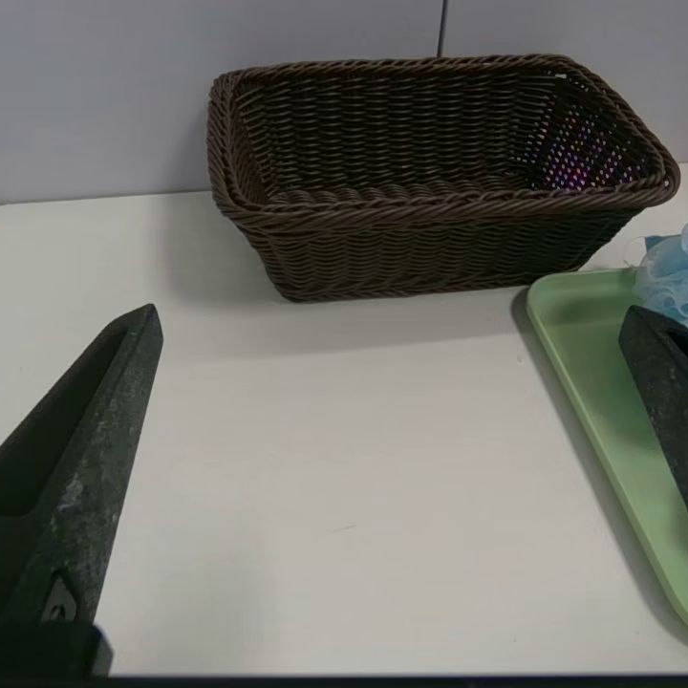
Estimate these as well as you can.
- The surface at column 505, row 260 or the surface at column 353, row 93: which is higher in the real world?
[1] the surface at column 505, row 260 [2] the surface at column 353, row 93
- 2
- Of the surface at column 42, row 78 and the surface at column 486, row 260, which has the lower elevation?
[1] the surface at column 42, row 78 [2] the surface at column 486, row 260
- 2
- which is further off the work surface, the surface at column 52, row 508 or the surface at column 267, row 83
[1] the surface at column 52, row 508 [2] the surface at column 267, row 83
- 1
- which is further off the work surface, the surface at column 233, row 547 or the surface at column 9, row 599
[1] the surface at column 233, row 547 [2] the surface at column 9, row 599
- 2
